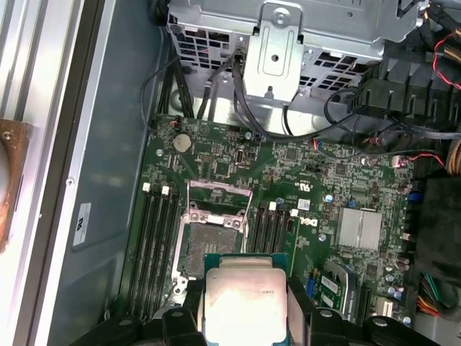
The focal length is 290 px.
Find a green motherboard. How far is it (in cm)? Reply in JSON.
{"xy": [301, 203], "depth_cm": 32.0}
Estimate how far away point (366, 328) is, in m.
0.10
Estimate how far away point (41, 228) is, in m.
0.17
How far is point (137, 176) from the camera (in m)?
0.31
